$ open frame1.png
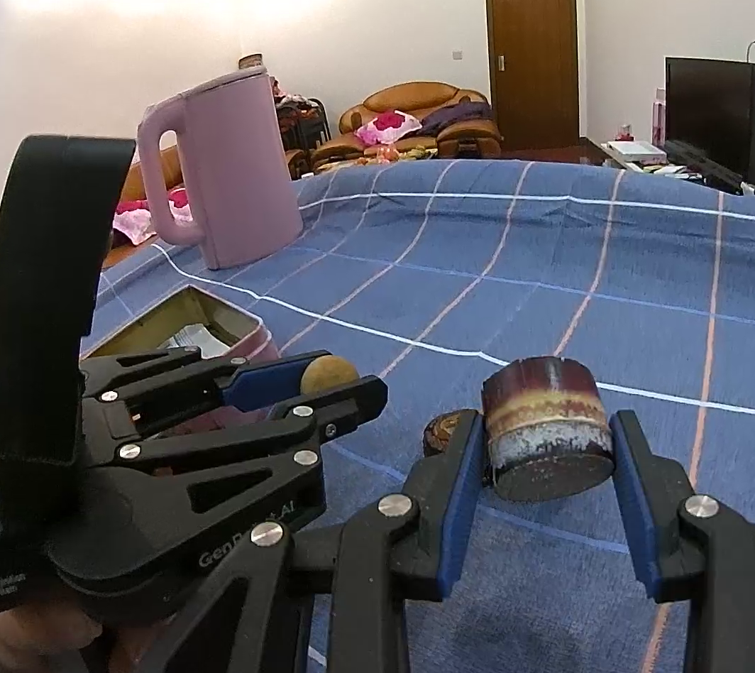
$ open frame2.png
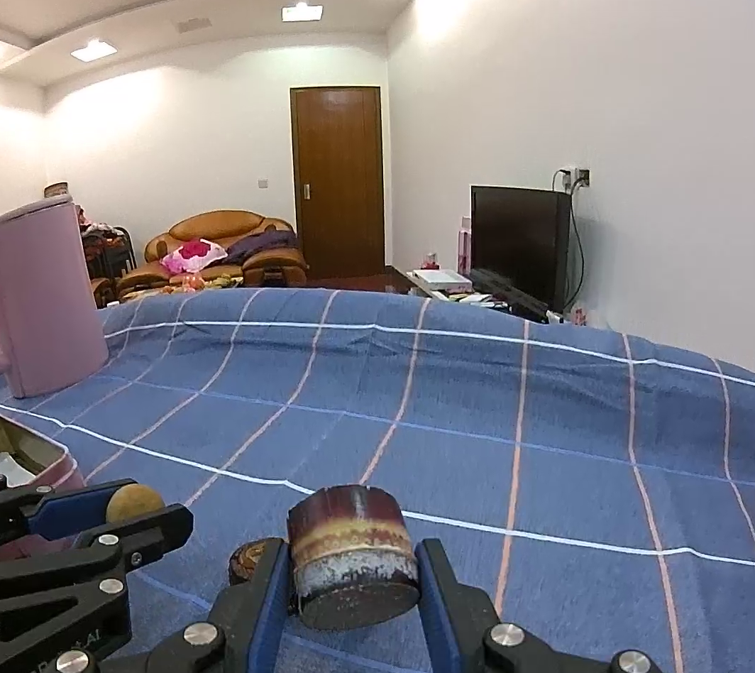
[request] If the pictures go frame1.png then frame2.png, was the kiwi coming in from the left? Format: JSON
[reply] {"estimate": "no"}
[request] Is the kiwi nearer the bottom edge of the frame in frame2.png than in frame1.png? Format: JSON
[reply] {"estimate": "yes"}
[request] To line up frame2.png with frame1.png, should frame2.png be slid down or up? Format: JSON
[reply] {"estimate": "up"}
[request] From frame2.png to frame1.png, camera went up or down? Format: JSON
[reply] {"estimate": "down"}
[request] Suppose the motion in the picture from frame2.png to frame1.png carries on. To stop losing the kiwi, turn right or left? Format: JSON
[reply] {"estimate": "right"}
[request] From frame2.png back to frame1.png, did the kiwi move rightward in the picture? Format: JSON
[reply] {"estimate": "yes"}
